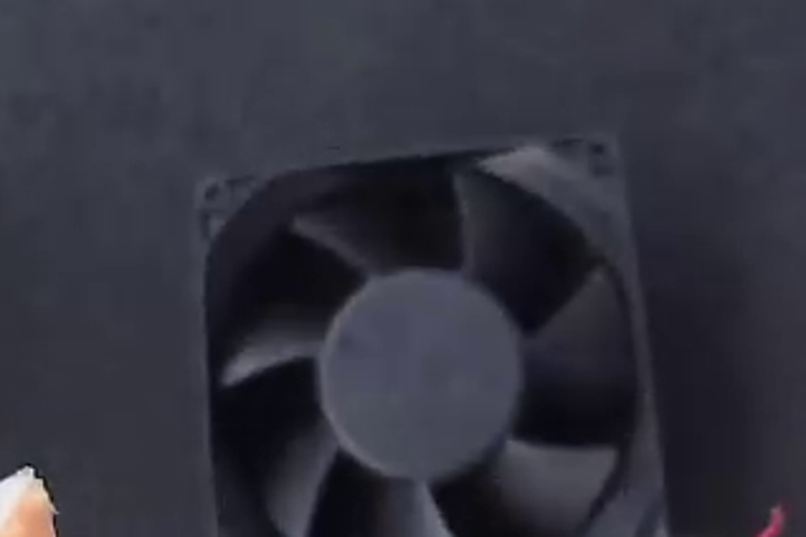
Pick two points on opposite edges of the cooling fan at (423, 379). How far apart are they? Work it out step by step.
Actual size ≈ 9.1 cm
Edge pixels: (211, 401), (647, 356)
Size in pixels = √((647 − 211)² + (401 − 356)²) = 438 px
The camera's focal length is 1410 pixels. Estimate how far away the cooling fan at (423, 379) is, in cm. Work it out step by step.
Depth = focal length × actual size ÷ size in pixels = 1410 × 9.1 ÷ 438 = 29.3 cm
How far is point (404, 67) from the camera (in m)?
0.336
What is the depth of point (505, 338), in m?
0.285
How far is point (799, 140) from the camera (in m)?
0.331
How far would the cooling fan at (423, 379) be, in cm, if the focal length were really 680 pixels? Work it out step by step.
Depth = focal length × actual size ÷ size in pixels = 680 × 9.1 ÷ 438 = 14.1 cm
